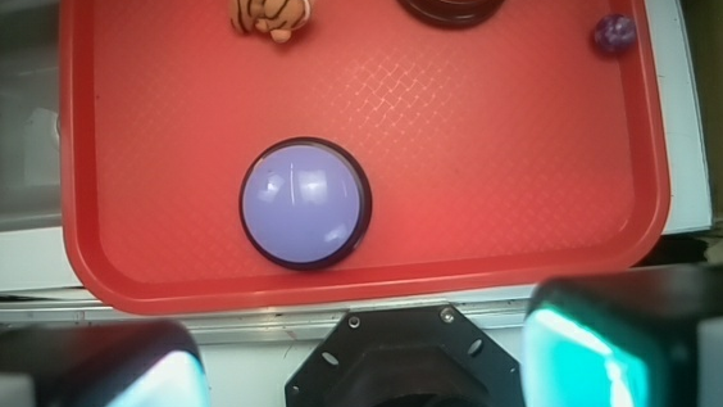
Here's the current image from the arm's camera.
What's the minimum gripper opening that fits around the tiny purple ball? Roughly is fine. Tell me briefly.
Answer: Around 0.03 m, I'd say.
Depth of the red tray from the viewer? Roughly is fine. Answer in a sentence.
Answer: The red tray sits about 0.29 m away.
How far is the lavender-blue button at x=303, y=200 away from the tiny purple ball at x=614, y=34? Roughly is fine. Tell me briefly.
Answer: Looks like 0.24 m.
